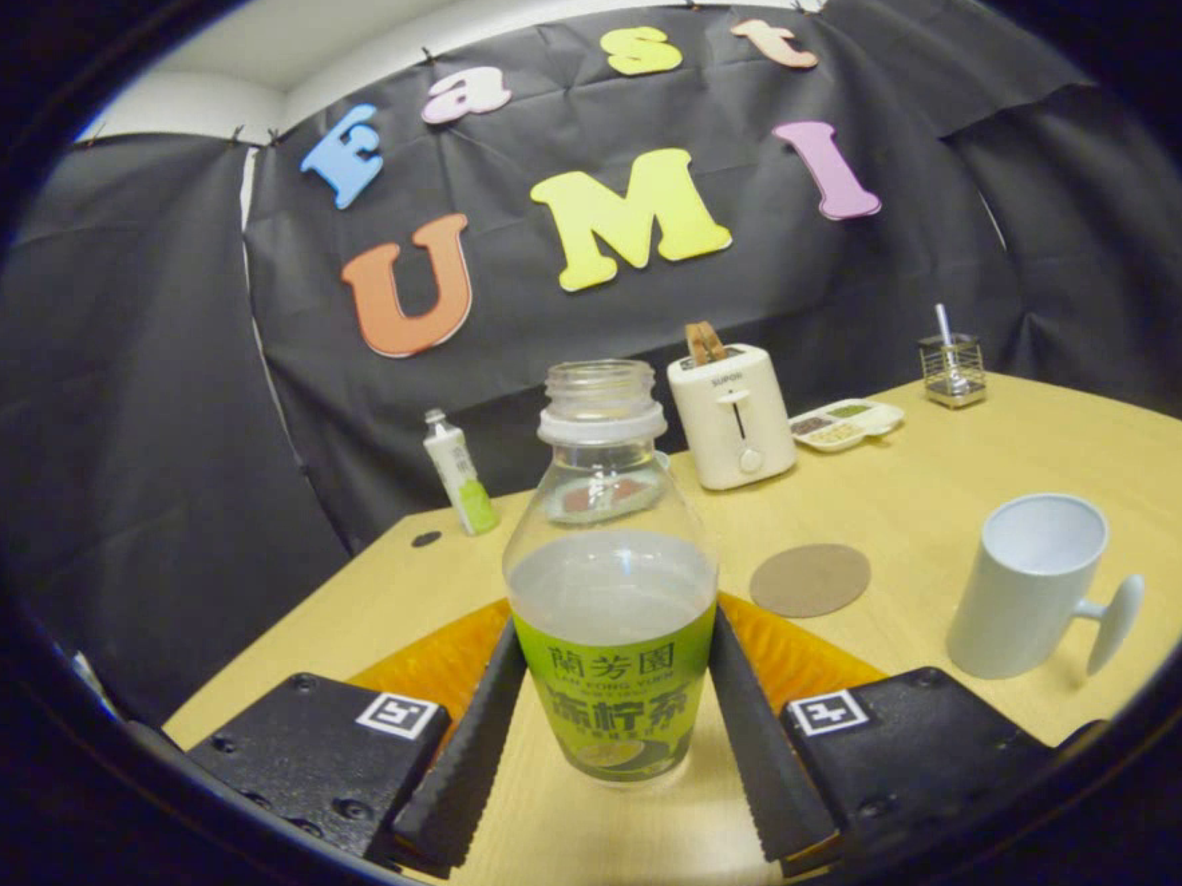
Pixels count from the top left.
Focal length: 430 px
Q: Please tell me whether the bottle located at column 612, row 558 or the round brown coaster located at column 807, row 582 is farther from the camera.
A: the round brown coaster
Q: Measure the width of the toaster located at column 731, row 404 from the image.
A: ~122 millimeters
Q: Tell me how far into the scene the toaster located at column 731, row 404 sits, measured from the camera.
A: ~465 millimeters
